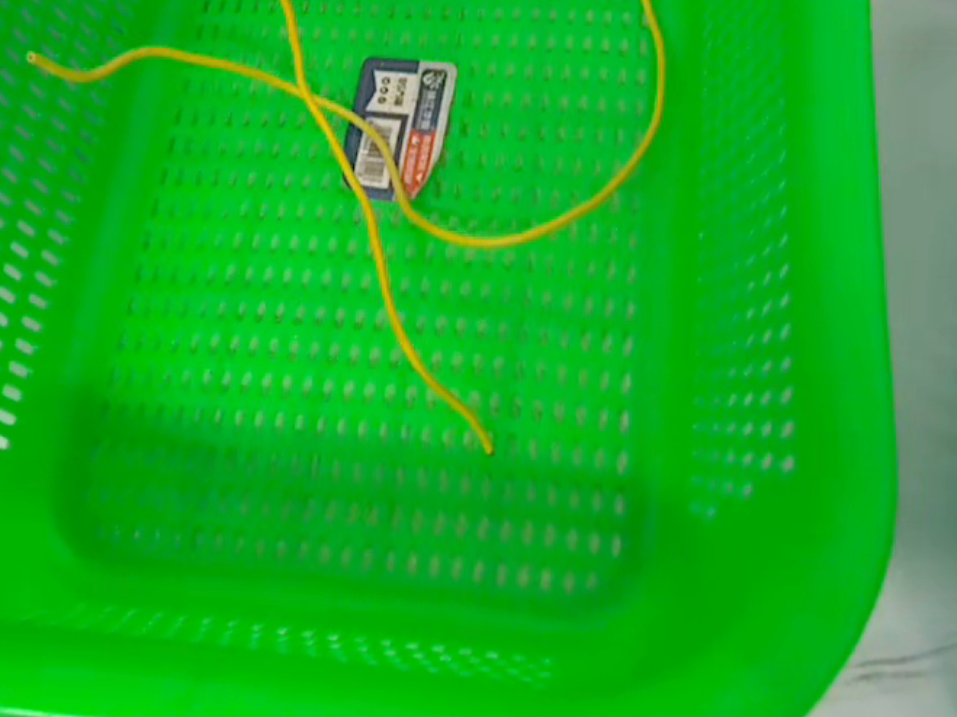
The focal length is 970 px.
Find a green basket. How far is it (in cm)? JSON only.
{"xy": [71, 472], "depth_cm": 30.3}
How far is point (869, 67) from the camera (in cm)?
22.4
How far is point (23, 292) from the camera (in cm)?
29.8
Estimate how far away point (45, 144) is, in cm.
30.7
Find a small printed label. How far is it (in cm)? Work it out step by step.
Position in the image: (401, 103)
Edges: (378, 199), (414, 61)
Span in the image = √((414 − 378)² + (199 − 61)²) = 143 px
Real span ≈ 5.1 cm
Depth = focal length × real span ÷ span in the image = 970 × 5.1 ÷ 143 = 34.6 cm
